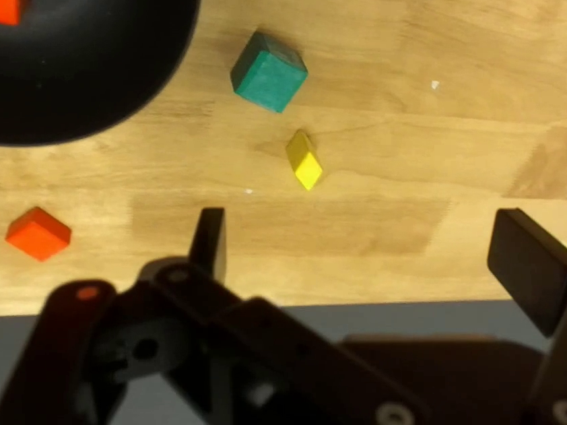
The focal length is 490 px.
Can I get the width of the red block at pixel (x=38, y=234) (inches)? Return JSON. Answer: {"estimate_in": 1.5}
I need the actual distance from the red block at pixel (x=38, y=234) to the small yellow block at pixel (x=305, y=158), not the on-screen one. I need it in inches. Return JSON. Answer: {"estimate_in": 7.6}
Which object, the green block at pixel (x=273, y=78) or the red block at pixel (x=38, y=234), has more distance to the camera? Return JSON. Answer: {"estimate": "red block"}
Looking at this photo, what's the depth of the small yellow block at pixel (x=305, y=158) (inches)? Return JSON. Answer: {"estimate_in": 13.1}
